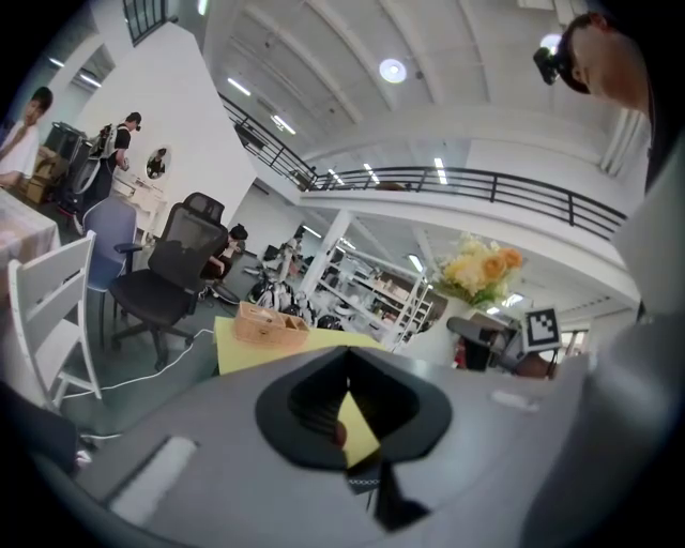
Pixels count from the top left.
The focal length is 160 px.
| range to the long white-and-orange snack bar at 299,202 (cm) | No long white-and-orange snack bar in this image. |
| depth at point 415,197 (cm) | 243 |
